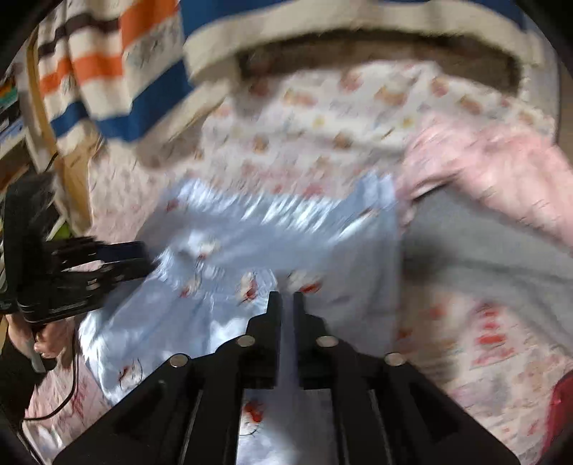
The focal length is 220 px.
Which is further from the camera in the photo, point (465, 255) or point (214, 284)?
point (214, 284)

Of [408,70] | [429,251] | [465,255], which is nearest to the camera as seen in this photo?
[465,255]

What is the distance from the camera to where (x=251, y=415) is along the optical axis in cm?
9.9

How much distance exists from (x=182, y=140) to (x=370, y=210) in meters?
0.363

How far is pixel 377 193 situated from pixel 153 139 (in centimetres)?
34.5

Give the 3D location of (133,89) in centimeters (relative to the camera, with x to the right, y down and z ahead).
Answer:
(-22.6, -22.4, 20.6)

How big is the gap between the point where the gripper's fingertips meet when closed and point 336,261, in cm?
6.2

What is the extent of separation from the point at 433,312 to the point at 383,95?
0.268 meters

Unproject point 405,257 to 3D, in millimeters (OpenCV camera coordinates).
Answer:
(90, 13, 148)

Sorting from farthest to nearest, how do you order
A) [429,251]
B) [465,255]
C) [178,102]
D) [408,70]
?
[178,102] > [408,70] > [429,251] > [465,255]

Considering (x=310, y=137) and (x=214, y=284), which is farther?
(x=310, y=137)

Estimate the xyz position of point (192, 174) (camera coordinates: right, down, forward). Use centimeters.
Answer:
(-18.7, -13.3, 39.6)

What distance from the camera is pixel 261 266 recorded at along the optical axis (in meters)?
0.190

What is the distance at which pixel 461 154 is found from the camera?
0.109 meters

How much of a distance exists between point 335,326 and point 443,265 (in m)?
0.093

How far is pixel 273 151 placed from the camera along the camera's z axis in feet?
1.097

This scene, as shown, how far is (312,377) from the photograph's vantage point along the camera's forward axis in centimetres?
6.6

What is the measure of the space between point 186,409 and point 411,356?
133 millimetres

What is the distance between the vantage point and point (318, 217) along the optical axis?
0.741ft

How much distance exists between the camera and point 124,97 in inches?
9.09

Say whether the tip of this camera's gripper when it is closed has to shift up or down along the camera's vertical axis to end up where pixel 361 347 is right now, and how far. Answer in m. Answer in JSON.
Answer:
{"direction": "down", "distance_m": 0.033}

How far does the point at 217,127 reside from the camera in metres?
0.315

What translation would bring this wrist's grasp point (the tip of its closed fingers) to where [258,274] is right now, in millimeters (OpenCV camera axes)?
(-25, -8, 54)

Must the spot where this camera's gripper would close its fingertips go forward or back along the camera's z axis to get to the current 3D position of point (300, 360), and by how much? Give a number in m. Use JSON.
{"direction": "back", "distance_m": 0.056}

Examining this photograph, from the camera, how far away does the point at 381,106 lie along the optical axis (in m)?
0.240

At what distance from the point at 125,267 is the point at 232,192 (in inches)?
7.63
